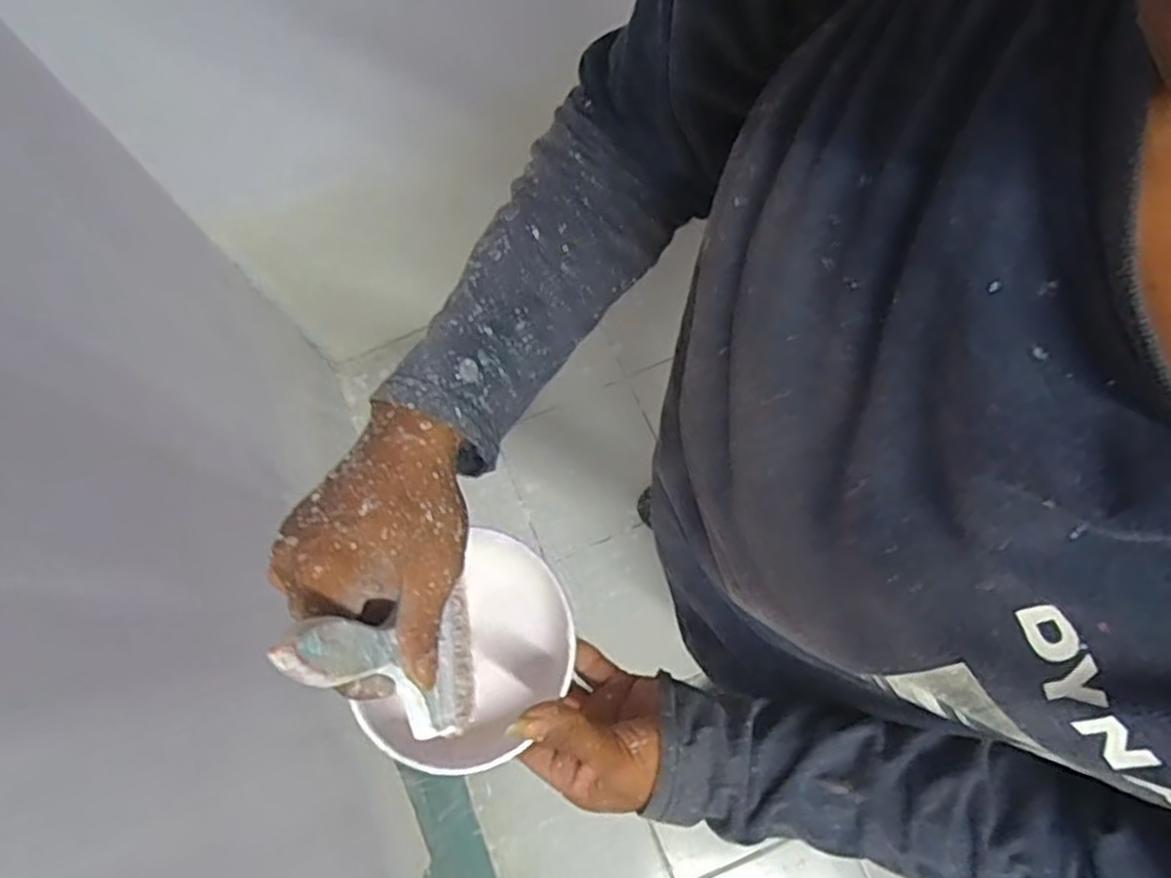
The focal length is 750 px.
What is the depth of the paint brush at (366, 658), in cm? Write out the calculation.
Edge pixels: (268, 659), (472, 659)
Real size parallel to the image plane ≈ 10.4 cm
Size in pixels = 472 - 268 = 204 px
Distance = focal length × real size / size in pixels = 750 × 10.4 / 204 = 38.2 cm
